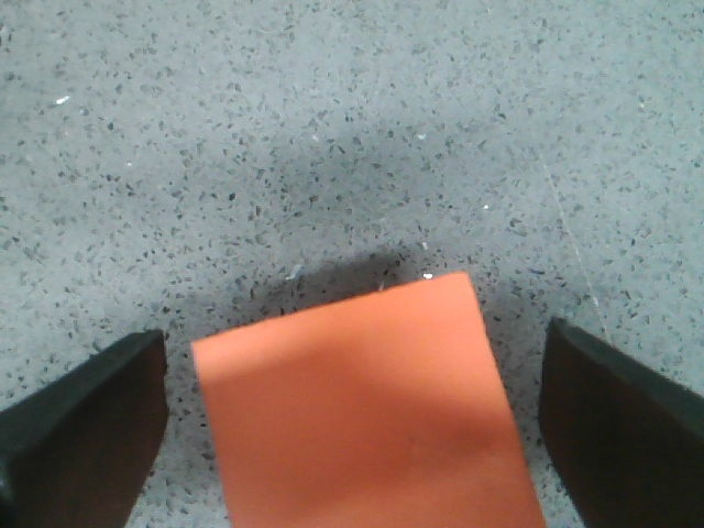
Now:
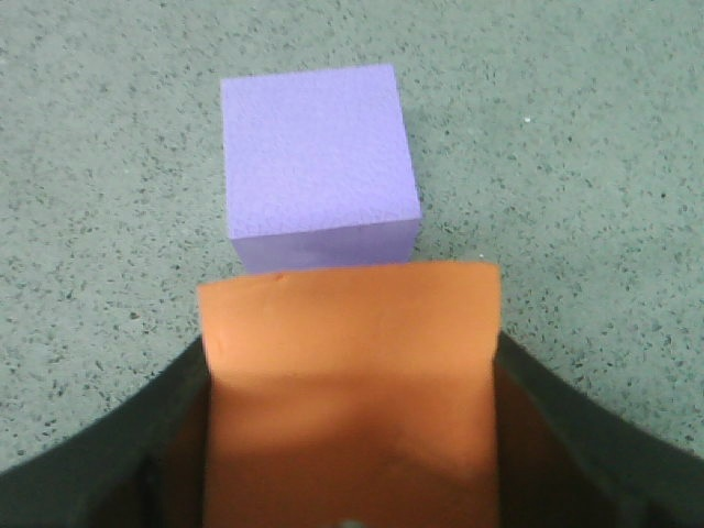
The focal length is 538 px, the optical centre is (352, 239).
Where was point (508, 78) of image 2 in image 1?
[33, 40]
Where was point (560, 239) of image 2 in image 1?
[82, 277]
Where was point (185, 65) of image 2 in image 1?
out of view
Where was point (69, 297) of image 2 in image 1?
out of view
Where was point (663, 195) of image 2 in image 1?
[234, 195]
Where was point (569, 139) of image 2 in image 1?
[112, 126]
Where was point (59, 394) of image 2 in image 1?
out of view
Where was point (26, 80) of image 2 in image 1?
out of view
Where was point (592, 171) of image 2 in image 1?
[140, 170]
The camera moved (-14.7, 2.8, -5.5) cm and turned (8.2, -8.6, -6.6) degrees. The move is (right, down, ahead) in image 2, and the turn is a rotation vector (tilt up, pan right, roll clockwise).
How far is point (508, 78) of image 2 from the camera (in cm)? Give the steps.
Match in image 1: (33, 40)
Lens distortion: small
With the camera's turn undone = (33, 40) rotated by (-8.2, 8.6, 6.6) degrees = (162, 107)
Shift in x = 162 - 508 = -346 px
Pixels from centre = 162 - 352 = -190 px
Depth = (focal length × move right - pixels from centre × move ahead) / shift = (538 × (-14.7) - (-190) × (-5.5)) / (-346) = (-7908.6 - 1045) / (-346) = -8953.6 / (-346) = 25.9 cm
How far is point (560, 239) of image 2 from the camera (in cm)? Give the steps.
Match in image 1: (82, 277)
Lens distortion: small
With the camera's turn undone = (82, 277) rotated by (-8.2, 8.6, 6.6) degrees = (167, 325)
Shift in x = 167 - 560 = -393 px
Pixels from centre = 167 - 352 = -185 px
Depth = (focal length × move right - pixels from centre × move ahead) / shift = (538 × (-14.7) - (-185) × (-5.5)) / (-393) = (-7908.6 - 1017.5) / (-393) = -8926.1 / (-393) = 22.7 cm
